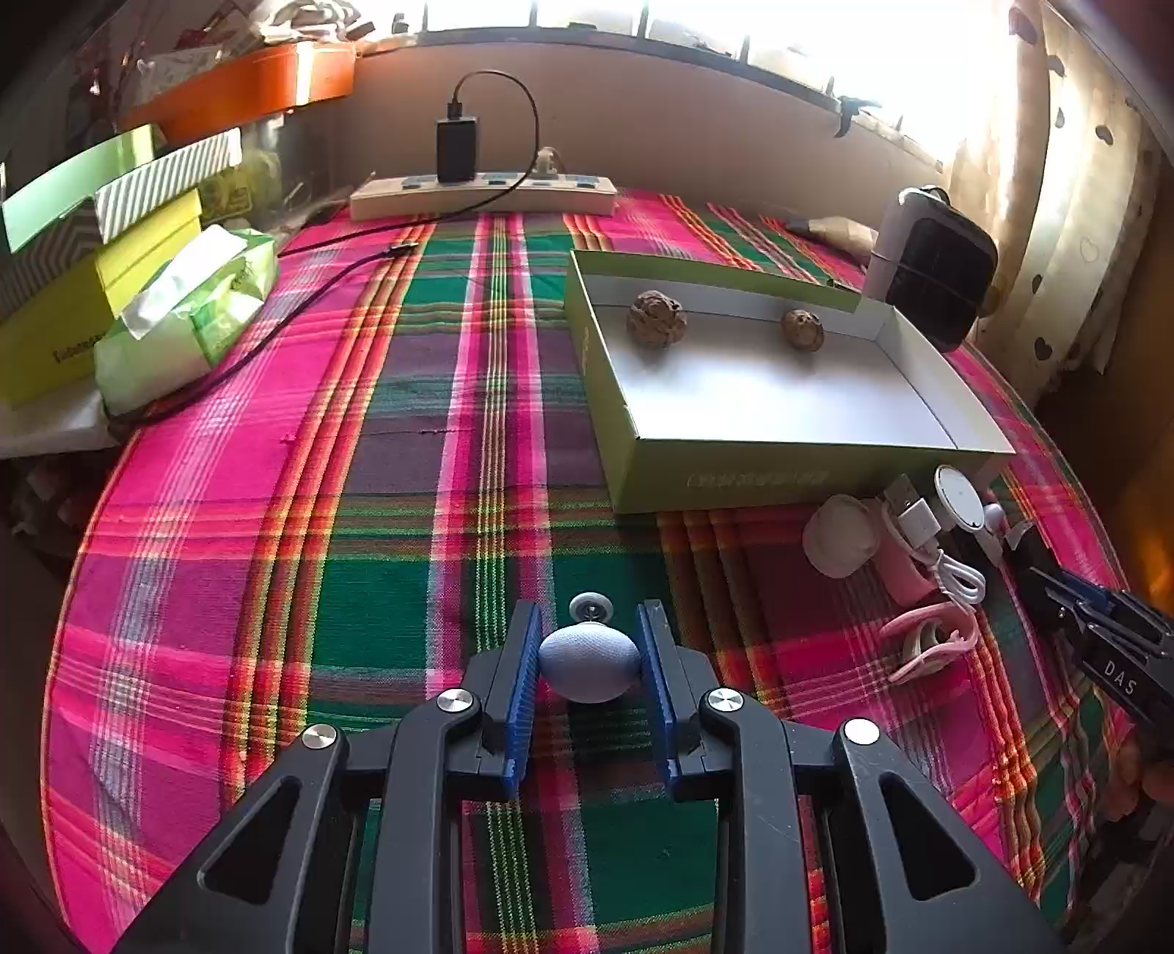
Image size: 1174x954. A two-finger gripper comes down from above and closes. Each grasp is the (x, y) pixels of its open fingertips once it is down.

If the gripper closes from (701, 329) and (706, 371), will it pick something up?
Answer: No

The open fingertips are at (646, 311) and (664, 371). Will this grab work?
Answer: Yes

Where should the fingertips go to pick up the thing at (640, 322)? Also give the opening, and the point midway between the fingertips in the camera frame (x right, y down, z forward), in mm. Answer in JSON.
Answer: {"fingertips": [[607, 321], [699, 354]], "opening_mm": 50, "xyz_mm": [33, -81, 215]}

